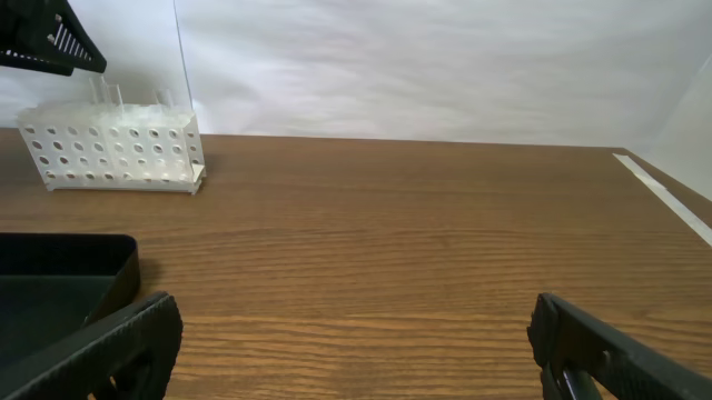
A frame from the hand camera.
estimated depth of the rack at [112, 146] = 0.409 meters
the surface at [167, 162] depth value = 0.425 meters
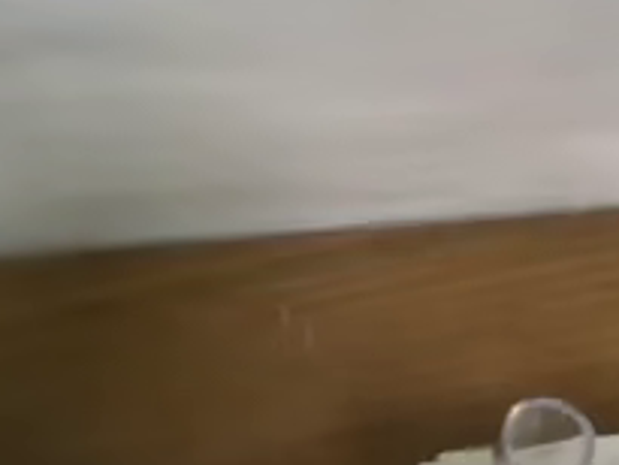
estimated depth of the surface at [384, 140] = 0.333 meters
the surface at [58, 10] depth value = 0.285 meters
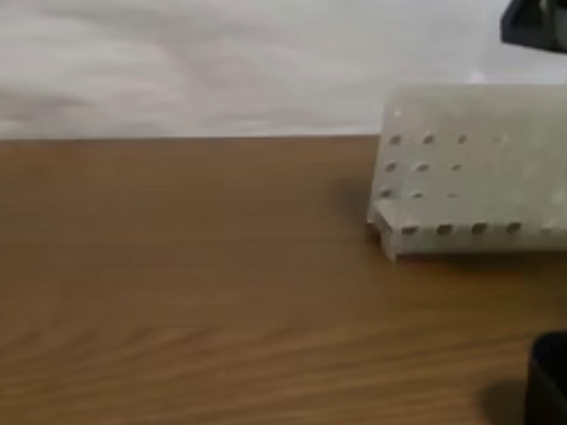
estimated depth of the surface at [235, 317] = 0.422 meters
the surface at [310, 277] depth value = 0.463 meters
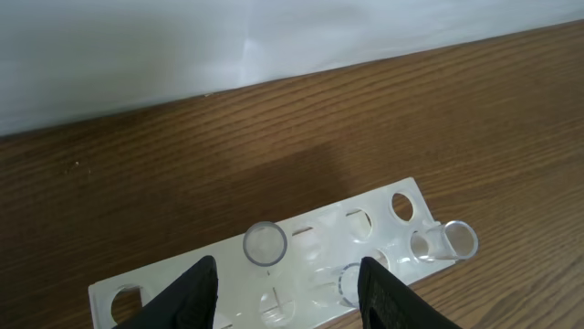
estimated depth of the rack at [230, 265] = 0.143 meters
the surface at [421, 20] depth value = 0.298 meters
